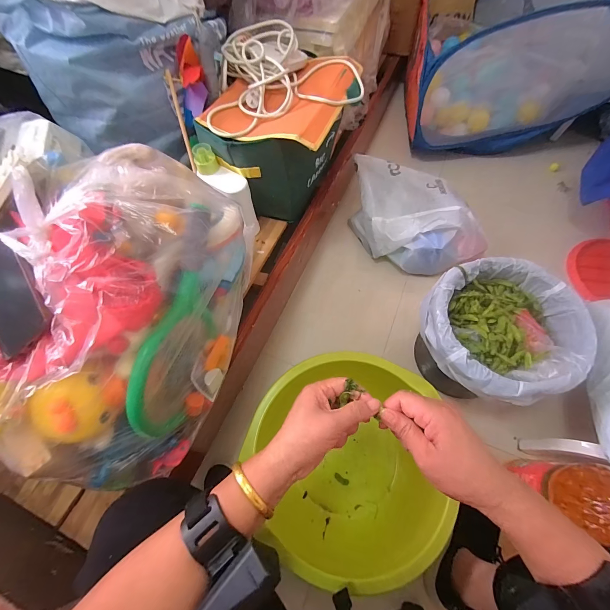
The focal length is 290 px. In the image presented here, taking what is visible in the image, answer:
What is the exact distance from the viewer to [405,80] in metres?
1.327

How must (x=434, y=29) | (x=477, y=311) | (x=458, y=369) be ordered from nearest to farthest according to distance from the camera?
(x=458, y=369) < (x=477, y=311) < (x=434, y=29)

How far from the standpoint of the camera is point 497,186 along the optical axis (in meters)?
1.237

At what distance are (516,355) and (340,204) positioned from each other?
0.695m

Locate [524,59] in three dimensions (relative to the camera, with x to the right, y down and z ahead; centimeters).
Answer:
(75.5, -84.3, 100.6)

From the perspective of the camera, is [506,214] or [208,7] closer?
[208,7]

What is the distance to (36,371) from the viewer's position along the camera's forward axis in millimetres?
330

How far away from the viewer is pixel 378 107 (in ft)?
3.815

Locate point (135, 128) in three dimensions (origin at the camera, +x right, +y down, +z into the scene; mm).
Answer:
(-397, -415, 688)

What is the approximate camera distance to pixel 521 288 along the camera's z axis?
2.126 feet

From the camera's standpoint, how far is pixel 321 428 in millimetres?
276

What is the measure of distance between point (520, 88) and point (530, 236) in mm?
550

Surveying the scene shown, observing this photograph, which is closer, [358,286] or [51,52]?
[51,52]

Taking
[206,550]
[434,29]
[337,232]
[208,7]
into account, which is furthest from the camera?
[434,29]

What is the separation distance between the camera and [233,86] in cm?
72.6

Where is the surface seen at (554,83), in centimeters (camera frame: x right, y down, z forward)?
(85.2, -75.5, 100.1)

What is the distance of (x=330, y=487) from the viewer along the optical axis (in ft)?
2.285

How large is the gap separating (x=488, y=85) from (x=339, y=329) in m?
1.085

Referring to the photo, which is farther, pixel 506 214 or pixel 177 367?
pixel 506 214

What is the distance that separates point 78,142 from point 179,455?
733mm

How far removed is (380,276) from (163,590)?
0.861 metres

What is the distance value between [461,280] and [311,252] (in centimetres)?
43.3

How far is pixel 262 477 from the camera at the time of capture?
0.269m
